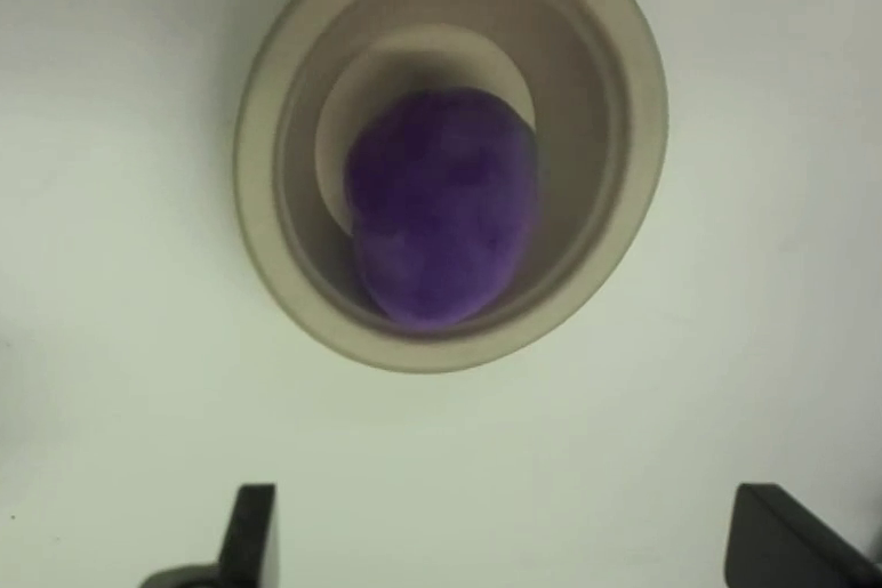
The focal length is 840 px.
Q: With the gripper opened to 34 mm, will the purple plushie fit between the fingers?
A: No.
Q: Say how far the white bowl located at column 257, row 190 is from the purple plushie located at column 444, row 209.
A: 63 mm.
